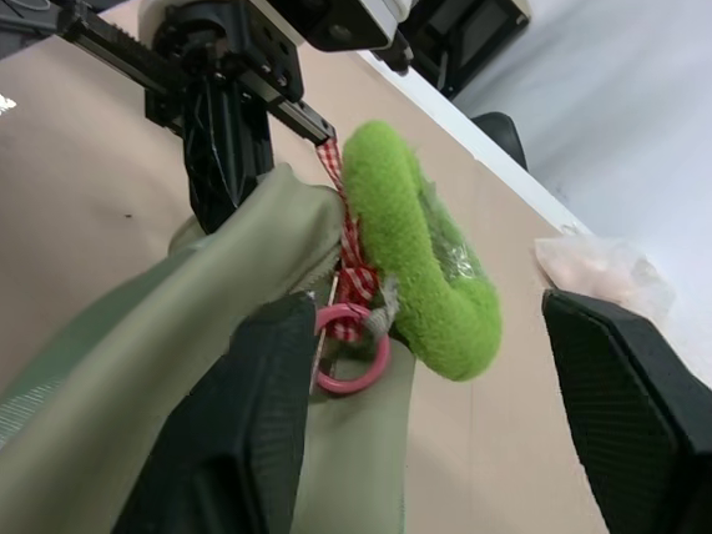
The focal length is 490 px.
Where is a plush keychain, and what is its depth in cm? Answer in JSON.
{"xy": [448, 317], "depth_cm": 12.8}
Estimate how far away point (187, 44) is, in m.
0.184
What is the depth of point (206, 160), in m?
0.172
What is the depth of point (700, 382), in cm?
6.6
